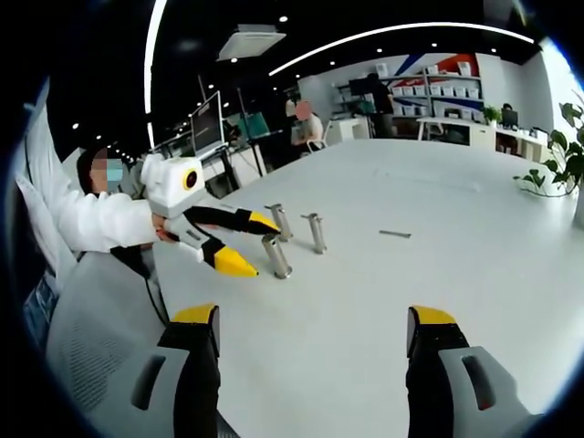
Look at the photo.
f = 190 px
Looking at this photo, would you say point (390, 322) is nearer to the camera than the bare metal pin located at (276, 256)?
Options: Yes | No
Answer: Yes
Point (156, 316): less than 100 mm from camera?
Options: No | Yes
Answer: No
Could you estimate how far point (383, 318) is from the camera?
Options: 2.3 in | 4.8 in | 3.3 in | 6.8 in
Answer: 6.8 in
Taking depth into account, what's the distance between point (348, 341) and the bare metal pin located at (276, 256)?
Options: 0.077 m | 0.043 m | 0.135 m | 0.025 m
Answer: 0.135 m
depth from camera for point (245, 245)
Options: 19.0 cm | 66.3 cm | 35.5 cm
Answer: 35.5 cm
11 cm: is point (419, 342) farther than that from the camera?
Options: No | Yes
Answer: No
